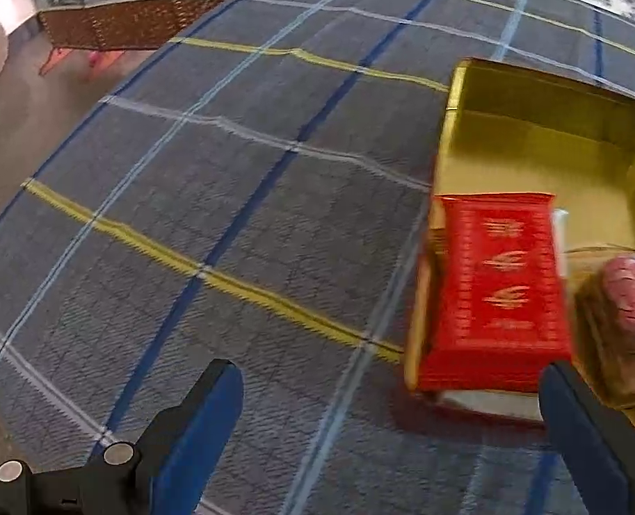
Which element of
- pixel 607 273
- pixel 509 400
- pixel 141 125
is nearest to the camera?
pixel 509 400

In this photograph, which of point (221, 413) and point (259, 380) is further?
point (259, 380)

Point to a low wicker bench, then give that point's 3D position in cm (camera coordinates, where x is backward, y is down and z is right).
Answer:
(129, 17), at (-137.1, -91.2, -77.5)

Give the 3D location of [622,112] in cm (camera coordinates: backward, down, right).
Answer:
(-24.0, -10.7, 21.7)

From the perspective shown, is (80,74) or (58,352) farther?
(80,74)

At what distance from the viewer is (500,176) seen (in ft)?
0.848

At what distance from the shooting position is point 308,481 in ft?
0.572

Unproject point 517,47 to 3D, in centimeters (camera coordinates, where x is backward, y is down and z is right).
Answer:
(-35.2, -21.0, 19.0)

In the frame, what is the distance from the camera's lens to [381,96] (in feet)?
1.031

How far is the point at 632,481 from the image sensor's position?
0.174 ft

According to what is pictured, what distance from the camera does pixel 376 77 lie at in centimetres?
32.9

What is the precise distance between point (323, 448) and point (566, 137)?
10.72 inches

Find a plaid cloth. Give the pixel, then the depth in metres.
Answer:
[227,222], 0.258 metres

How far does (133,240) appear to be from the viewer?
0.258 metres

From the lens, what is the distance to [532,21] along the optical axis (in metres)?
0.387

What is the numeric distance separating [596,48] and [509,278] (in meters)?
0.377

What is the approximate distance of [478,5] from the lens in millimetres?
409

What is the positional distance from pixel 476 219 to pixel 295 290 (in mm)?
100

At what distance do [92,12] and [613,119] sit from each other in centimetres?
188.6
